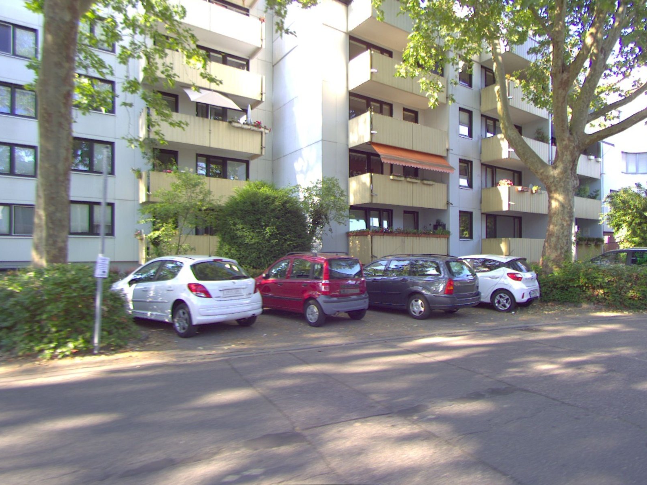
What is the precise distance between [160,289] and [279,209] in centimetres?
740

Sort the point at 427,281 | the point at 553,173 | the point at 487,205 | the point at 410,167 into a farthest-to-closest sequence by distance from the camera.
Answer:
the point at 410,167 → the point at 487,205 → the point at 553,173 → the point at 427,281

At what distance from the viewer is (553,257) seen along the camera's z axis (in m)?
12.8

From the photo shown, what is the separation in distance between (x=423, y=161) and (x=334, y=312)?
487 inches

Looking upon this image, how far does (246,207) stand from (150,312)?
678cm

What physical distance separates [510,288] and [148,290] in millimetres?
8843

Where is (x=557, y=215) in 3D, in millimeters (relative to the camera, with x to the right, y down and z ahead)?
(7593, -845, 12749)

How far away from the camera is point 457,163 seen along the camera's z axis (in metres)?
23.9

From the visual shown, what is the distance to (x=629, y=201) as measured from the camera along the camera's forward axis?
21.5m

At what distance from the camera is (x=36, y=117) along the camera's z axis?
7.17 m

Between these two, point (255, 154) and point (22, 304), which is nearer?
point (22, 304)

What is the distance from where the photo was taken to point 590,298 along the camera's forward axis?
37.8 feet

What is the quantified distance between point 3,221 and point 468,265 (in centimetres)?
2092

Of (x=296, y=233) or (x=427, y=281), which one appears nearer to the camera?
(x=427, y=281)

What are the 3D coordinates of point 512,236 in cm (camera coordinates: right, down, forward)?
(1036, -32, 2165)

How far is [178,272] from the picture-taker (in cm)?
760

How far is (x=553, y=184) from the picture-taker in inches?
504

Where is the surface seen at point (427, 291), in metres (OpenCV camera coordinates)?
(2.46, 1.12, 9.37)

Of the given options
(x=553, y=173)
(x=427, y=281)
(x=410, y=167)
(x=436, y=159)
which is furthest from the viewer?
(x=410, y=167)

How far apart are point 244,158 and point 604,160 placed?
996 inches

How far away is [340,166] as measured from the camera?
19.6 m

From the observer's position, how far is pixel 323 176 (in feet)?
62.2

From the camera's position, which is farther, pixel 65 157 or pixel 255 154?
pixel 255 154
